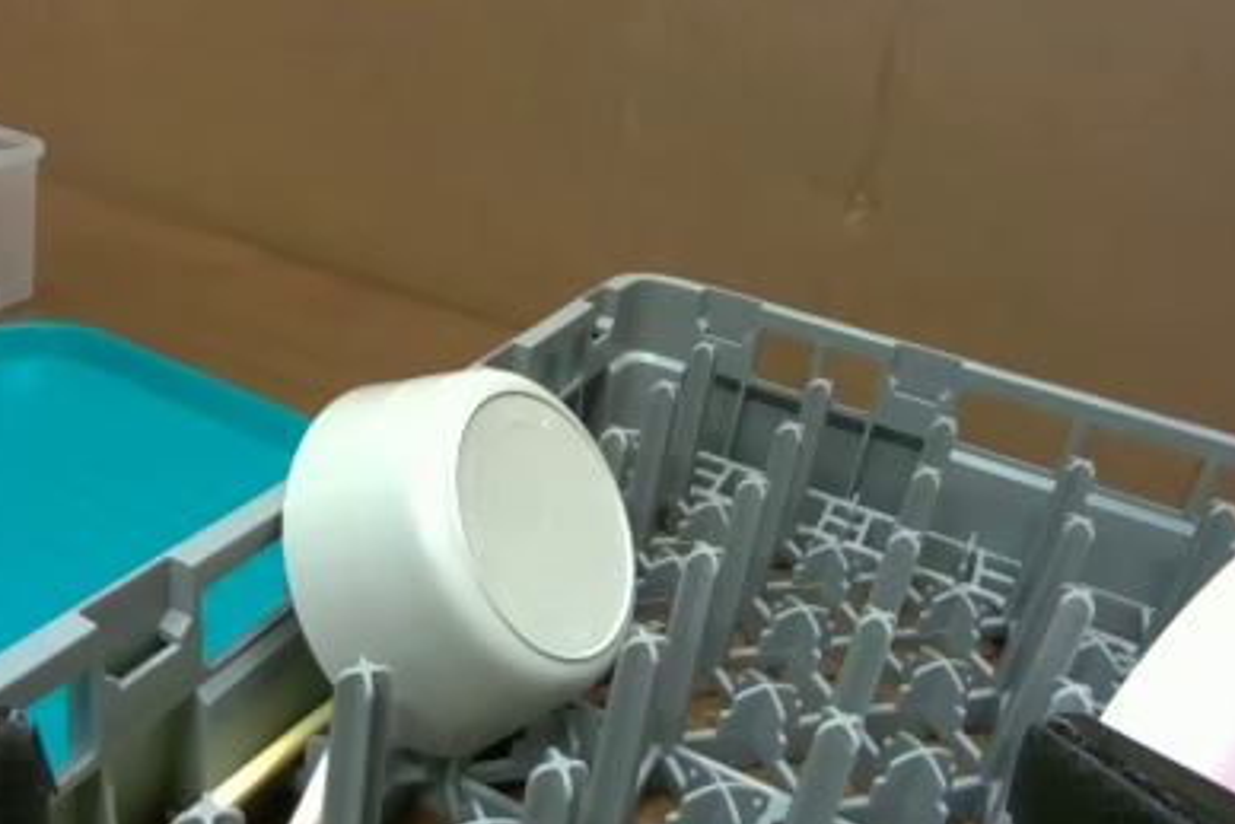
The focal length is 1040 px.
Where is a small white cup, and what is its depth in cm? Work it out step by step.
Position in the image: (456, 529)
Endpoints: (423, 379), (494, 735)
Apparent span = √((494 - 423)² + (735 - 379)²) = 363 px
Physical span ≈ 10.1 cm
Distance from the camera = focal length · physical span / apparent span = 1040 · 10.1 / 363 = 28.9 cm
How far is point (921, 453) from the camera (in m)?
0.48
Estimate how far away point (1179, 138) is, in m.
0.50
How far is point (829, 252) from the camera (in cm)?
59.9
